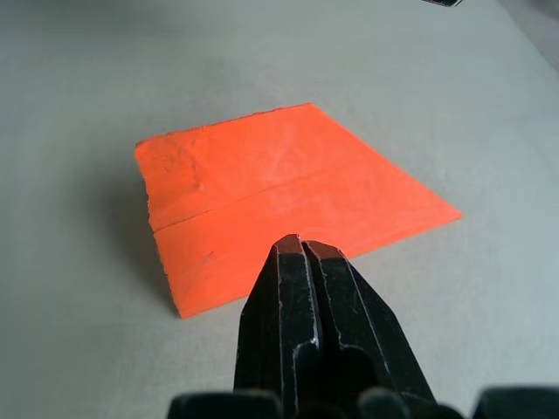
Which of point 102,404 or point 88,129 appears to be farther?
point 88,129

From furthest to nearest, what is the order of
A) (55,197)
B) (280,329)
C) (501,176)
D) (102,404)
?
(501,176) > (55,197) > (102,404) > (280,329)

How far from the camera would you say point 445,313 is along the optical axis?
15.7 centimetres

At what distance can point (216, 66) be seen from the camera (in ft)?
0.692

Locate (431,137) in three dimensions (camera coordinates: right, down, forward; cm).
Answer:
(9.3, -4.3, 20.9)

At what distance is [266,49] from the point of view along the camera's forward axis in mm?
224

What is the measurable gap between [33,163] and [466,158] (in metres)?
0.237

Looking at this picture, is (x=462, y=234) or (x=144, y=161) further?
(x=462, y=234)

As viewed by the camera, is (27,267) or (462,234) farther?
(462,234)

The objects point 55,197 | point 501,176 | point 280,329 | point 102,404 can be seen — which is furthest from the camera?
point 501,176

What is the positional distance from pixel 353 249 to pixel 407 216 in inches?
1.45

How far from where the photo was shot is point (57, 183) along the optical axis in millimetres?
162

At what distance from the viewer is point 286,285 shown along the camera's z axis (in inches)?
2.72

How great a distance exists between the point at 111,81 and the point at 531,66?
297 millimetres

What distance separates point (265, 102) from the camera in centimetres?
20.1

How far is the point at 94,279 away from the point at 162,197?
0.169ft

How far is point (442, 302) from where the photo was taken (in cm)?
16.0

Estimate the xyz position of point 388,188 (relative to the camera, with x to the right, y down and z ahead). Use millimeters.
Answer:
(57, -10, 180)

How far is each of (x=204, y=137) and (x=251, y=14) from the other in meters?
0.146

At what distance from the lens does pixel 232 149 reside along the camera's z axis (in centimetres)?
14.6

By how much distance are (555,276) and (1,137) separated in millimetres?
291

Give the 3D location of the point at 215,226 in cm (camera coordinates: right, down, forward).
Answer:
(-2.6, 0.8, 13.9)

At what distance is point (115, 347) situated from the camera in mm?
134
